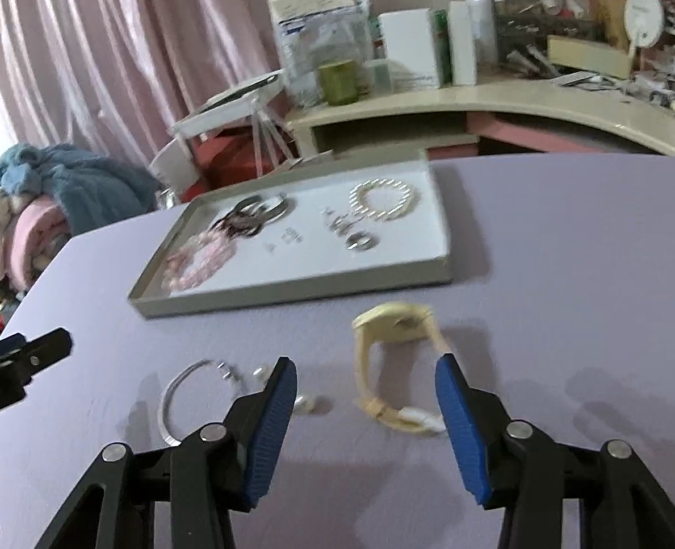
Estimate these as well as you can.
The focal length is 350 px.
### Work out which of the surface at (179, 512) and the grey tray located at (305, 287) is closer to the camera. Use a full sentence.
Measured from the camera, the closer of the surface at (179, 512) and the grey tray located at (305, 287) is the surface at (179, 512).

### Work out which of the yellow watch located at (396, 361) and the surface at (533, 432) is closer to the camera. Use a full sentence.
Measured from the camera, the closer of the yellow watch located at (396, 361) and the surface at (533, 432) is the surface at (533, 432).

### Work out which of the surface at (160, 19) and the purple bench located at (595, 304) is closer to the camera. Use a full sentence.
Measured from the camera, the closer of the surface at (160, 19) and the purple bench located at (595, 304) is the purple bench located at (595, 304).

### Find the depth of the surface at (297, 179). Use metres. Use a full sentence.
The surface at (297, 179) has a depth from the camera of 0.403 m.

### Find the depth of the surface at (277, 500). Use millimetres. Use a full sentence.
The depth of the surface at (277, 500) is 164 mm.

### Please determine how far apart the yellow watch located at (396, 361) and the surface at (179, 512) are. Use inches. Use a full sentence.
As the crow flies, the yellow watch located at (396, 361) to the surface at (179, 512) is 6.9 in.

